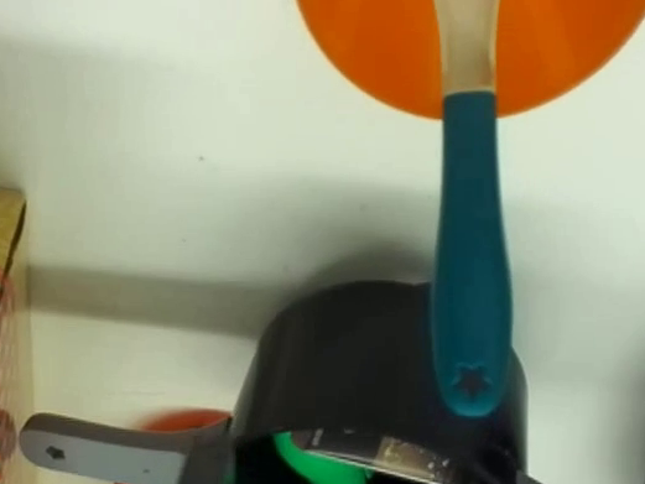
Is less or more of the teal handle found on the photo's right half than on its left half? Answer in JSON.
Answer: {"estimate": "more"}
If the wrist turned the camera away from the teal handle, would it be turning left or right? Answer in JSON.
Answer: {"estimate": "left"}
